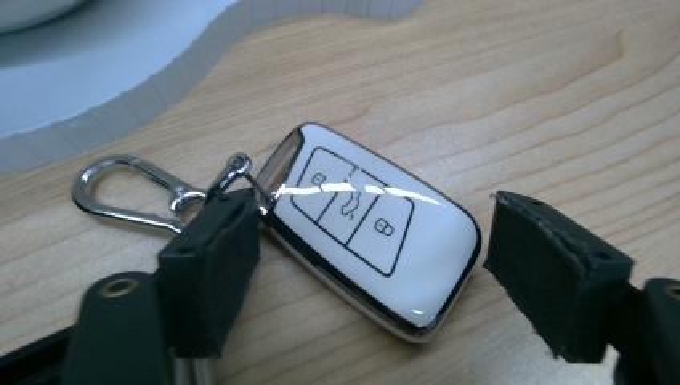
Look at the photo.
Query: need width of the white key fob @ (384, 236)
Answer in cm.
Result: about 3.7 centimetres
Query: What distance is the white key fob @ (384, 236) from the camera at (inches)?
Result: about 3.8 inches
